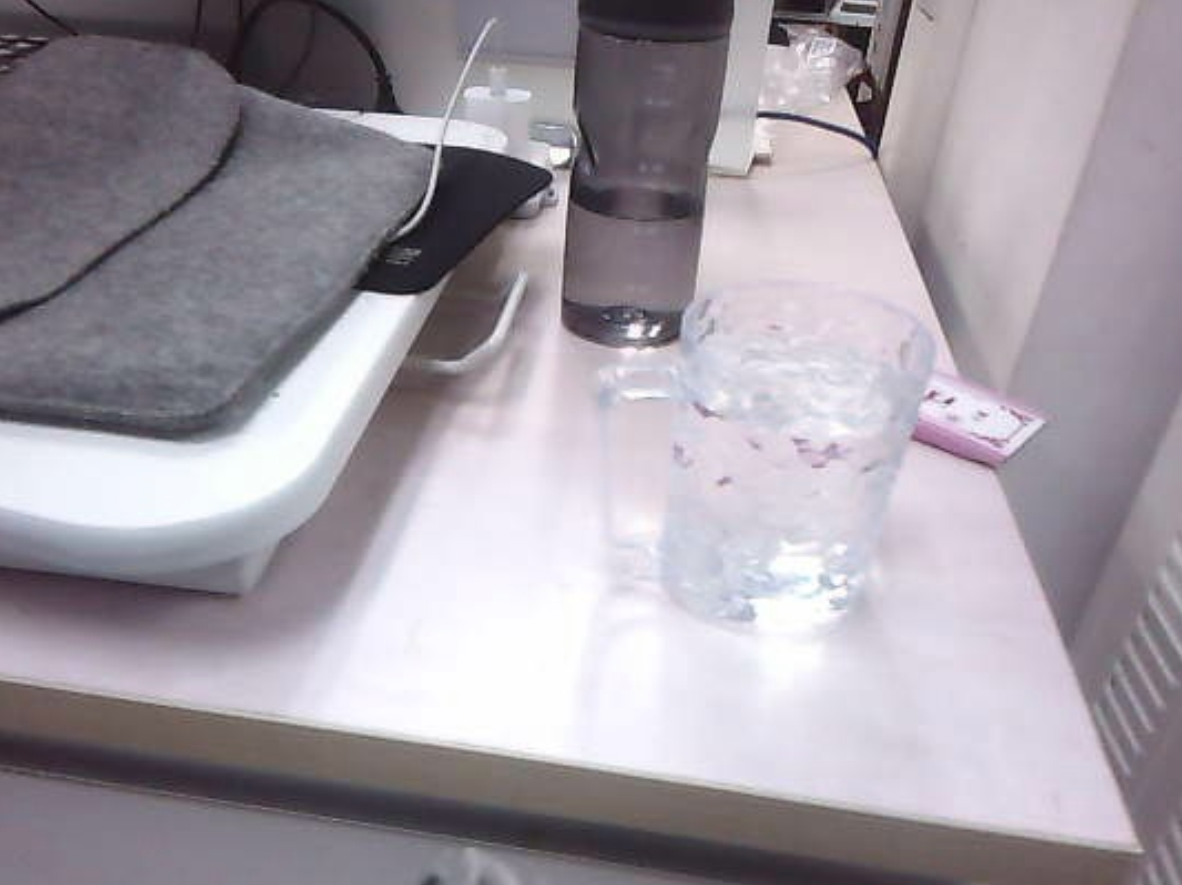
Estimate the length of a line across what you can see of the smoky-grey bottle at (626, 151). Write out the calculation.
Real span ≈ 6.4 cm
Opposite edges: (578, 149), (709, 157)
Apparent span = sqrt((709 - 578)^2 + (157 - 149)^2) = 131 px
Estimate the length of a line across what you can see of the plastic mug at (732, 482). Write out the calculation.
Real span ≈ 11.7 cm
Opposite edges: (695, 611), (791, 284)
Apparent span = sqrt((791 - 695)^2 + (611 - 284)^2) = 341 px
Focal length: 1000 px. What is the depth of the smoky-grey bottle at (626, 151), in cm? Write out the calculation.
Distance from the camera = focal length * real span / apparent span = 1000 * 6.4 / 131 = 48.9 cm
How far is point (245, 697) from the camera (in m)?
0.312
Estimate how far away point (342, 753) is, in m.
0.308
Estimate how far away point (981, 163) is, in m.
0.632
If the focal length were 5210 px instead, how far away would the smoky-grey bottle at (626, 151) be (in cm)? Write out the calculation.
Distance from the camera = focal length * real span / apparent span = 5210 * 6.4 / 131 = 254.5 cm
